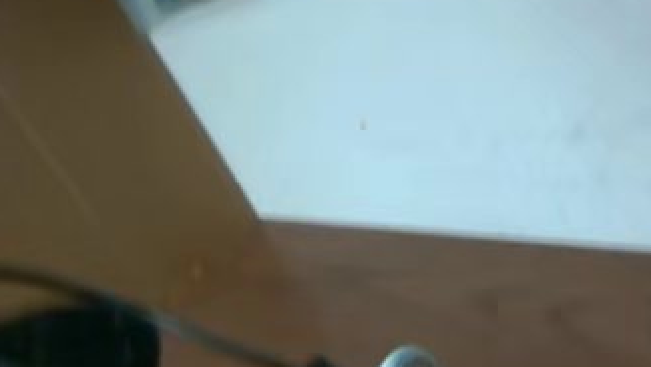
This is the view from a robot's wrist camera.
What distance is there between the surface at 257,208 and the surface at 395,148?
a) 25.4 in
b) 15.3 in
b
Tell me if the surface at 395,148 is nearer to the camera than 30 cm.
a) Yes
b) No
b
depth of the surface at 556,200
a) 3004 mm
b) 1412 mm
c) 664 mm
c
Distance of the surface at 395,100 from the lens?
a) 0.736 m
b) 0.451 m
a
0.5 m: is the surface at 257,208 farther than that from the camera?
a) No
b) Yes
b
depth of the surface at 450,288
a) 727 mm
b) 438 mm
a
